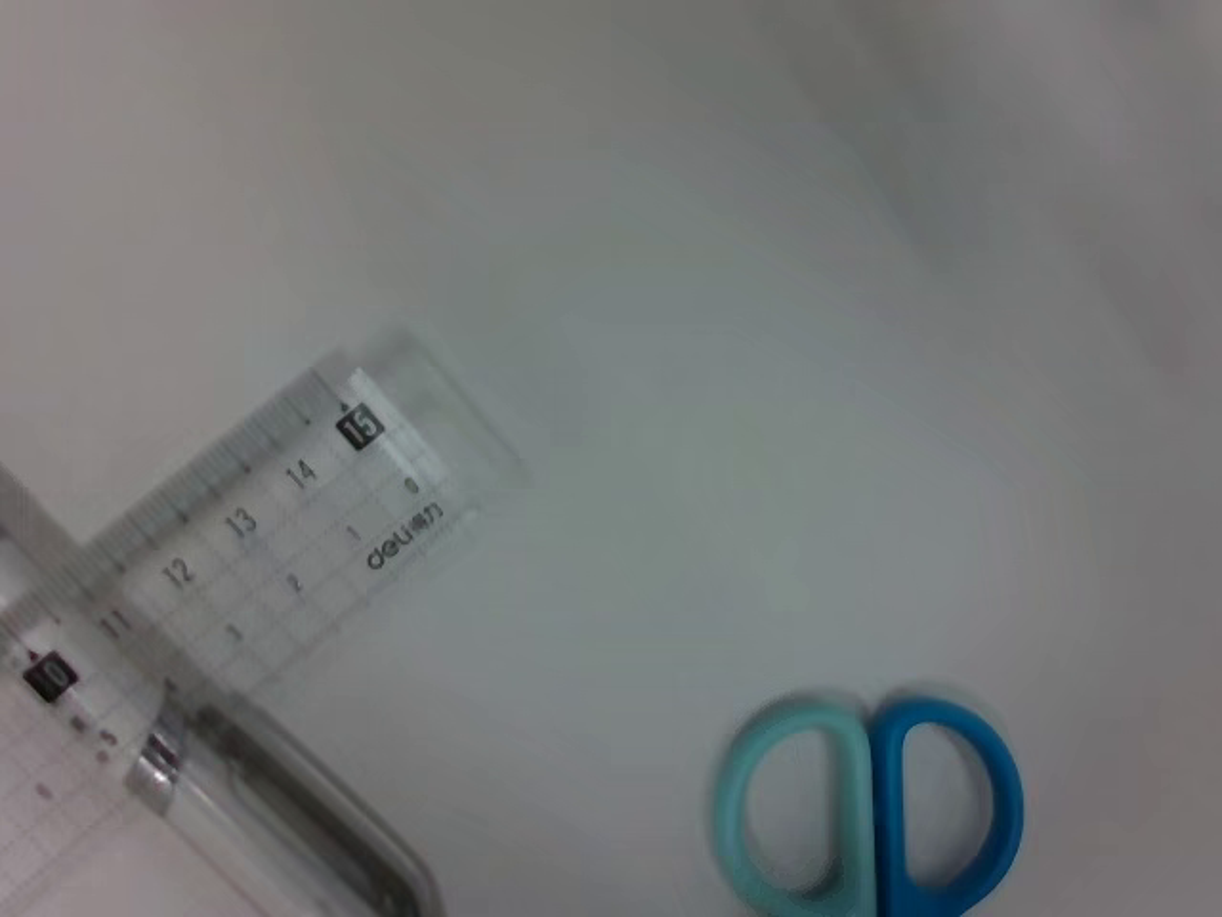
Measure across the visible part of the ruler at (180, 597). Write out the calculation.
Actual span ≈ 2.9 cm
Opposite edges: (117, 524), (258, 687)
Apparent span = √((258 - 117)² + (687 - 524)²) = 216 px
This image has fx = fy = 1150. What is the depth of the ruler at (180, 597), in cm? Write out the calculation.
Depth = focal length · actual span / apparent span = 1150 · 2.9 / 216 = 15.4 cm
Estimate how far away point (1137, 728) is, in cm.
21.3
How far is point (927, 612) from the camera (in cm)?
20.2
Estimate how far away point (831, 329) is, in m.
0.20
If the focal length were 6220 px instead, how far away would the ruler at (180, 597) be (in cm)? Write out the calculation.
Depth = focal length · actual span / apparent span = 6220 · 2.9 / 216 = 83.5 cm
